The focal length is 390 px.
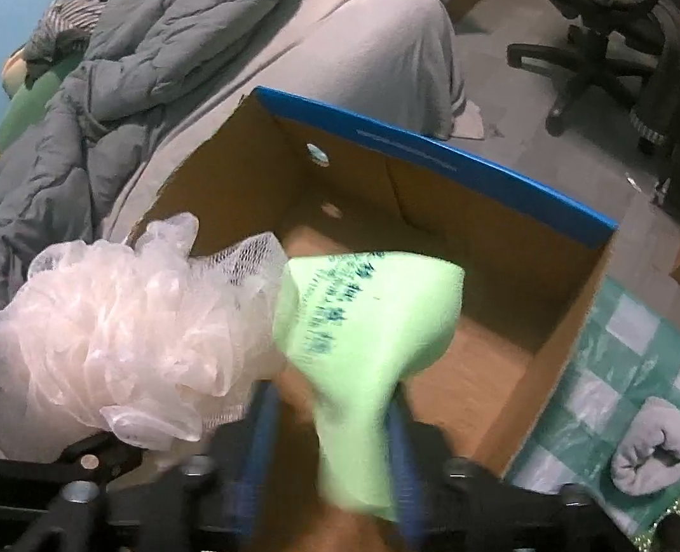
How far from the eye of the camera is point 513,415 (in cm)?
16.2

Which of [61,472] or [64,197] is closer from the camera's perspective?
[61,472]

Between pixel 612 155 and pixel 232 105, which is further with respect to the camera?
pixel 612 155

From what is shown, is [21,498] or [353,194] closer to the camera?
[21,498]

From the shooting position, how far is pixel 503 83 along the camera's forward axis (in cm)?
110.4

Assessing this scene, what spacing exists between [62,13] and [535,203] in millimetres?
1355

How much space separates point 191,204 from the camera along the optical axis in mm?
224

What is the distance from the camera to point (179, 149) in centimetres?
74.2

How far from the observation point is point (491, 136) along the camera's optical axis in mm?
1045

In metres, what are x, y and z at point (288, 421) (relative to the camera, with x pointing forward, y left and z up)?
(0.248, 0.034, -0.097)

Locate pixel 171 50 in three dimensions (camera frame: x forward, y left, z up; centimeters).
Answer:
(66.1, 34.1, 47.2)

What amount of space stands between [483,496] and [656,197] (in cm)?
118.7

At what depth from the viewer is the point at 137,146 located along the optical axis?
28.72 inches

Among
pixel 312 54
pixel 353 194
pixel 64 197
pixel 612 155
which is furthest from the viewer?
pixel 612 155

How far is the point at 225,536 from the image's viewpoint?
61mm

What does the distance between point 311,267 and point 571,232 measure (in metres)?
0.115

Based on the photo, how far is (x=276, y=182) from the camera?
0.904 ft

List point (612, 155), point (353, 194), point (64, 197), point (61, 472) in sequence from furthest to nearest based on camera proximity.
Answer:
point (612, 155)
point (64, 197)
point (353, 194)
point (61, 472)

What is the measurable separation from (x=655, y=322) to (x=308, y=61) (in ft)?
2.516

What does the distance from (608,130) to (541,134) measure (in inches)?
9.49

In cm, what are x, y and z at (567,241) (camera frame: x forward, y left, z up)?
(15.9, -10.5, 1.7)

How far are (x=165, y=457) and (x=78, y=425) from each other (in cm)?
3.5

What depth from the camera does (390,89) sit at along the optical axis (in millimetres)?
825
